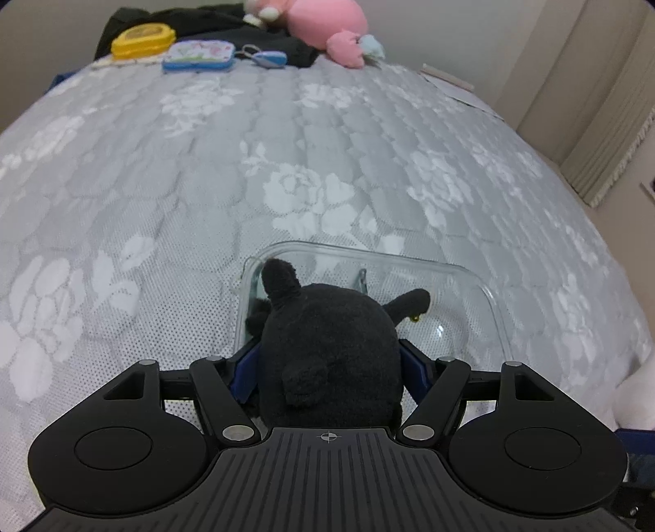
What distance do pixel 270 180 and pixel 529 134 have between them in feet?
5.232

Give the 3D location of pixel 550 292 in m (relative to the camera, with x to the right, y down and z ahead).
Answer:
(0.313, 0.031, 0.347)

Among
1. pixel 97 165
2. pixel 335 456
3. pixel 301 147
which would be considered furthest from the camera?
pixel 301 147

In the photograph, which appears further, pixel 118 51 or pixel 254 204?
pixel 118 51

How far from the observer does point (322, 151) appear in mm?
385

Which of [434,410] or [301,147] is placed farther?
[301,147]

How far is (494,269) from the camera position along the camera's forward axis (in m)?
0.338

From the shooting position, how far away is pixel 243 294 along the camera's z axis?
0.226 meters

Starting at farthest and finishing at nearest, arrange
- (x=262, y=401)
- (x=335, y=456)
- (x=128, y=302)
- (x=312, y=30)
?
1. (x=312, y=30)
2. (x=128, y=302)
3. (x=262, y=401)
4. (x=335, y=456)

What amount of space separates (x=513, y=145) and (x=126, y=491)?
1.033m

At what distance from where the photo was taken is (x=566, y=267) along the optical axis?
40.5cm

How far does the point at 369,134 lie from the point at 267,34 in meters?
0.450

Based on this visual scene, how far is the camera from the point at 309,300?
0.405 feet

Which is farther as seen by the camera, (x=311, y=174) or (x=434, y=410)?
(x=311, y=174)

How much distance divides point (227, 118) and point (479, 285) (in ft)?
1.295

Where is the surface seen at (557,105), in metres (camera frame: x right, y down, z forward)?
(1.196, -0.859, 1.080)

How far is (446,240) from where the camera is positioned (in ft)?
1.118

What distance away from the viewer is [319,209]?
311 mm

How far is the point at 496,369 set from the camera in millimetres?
247

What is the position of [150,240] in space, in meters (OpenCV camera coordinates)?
(-0.151, -0.026, 0.229)

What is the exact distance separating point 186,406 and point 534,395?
178 millimetres

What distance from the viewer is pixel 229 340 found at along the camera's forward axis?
0.202 m

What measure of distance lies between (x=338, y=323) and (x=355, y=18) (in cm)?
97.2
